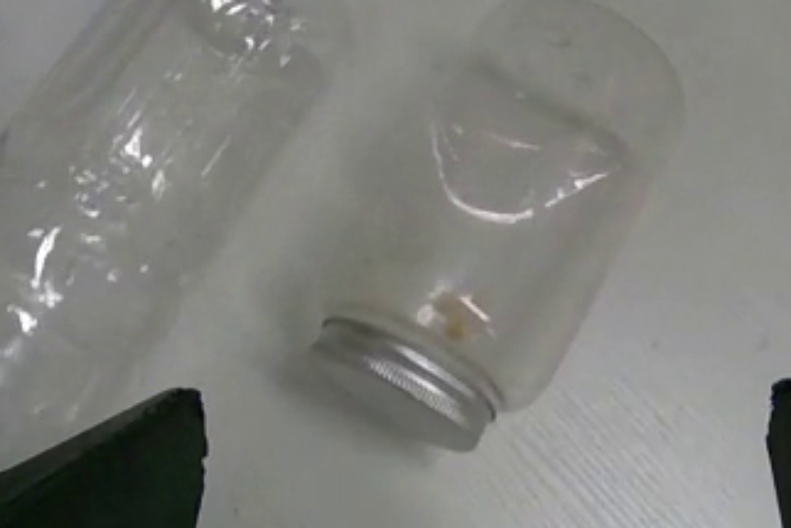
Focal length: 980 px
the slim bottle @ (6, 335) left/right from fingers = left: 5.0 in
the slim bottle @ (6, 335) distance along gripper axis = 2.6 in
